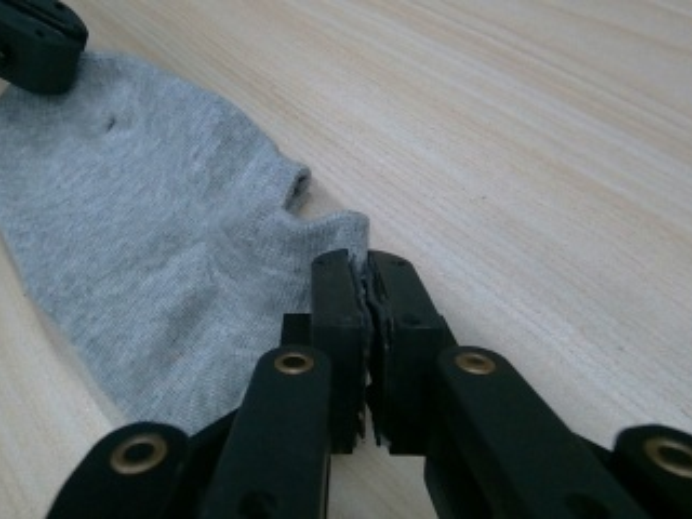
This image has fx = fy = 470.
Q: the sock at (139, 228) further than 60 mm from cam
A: yes
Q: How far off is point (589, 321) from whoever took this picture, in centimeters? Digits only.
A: 12.5
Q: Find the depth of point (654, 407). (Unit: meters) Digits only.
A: 0.115
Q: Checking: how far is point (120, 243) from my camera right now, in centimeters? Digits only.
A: 13.9
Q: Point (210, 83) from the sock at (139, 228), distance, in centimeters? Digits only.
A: 7.4
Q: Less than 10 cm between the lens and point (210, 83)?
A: no
